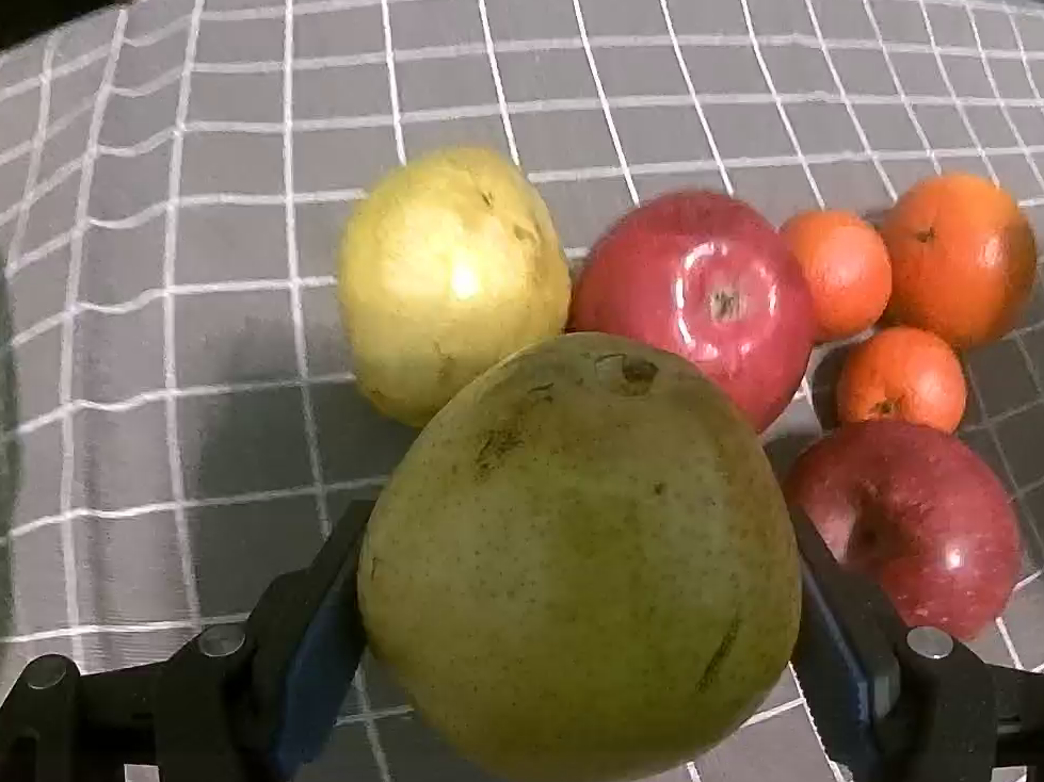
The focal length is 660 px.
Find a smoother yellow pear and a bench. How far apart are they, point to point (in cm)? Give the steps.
Smoother yellow pear: pixel (444, 281), depth ≈ 14.4 cm
Bench: pixel (681, 47), depth ≈ 26.6 cm
Difference across the image ≈ 13.9 cm
Depth difference = 26.6 - 14.4 = 12.2 cm
Straight-line distance = sqrt(difference across the image^2 + depth difference^2) = sqrt(13.9^2 + 12.2^2) = 18.5 cm
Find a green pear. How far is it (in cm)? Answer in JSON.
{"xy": [577, 558], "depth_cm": 6.8}
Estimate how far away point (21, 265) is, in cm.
17.5
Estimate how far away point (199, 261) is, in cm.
18.1
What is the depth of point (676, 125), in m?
0.254
